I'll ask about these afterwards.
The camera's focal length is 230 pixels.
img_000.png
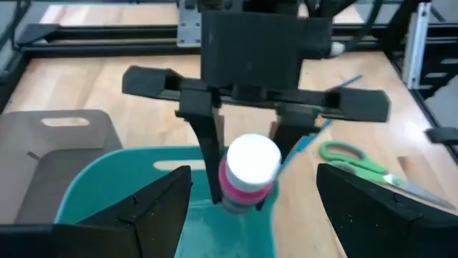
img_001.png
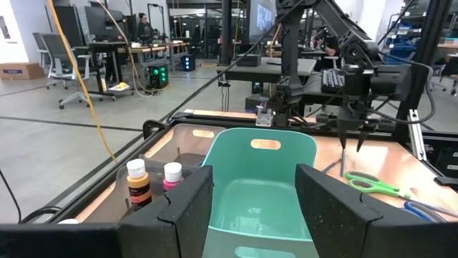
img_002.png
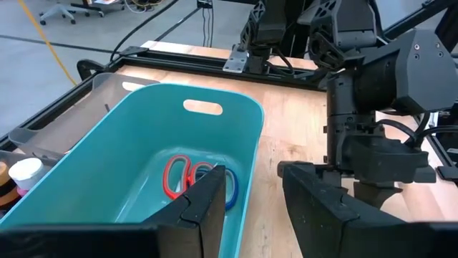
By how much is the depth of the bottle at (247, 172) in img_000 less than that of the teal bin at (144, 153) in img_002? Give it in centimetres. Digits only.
23.9

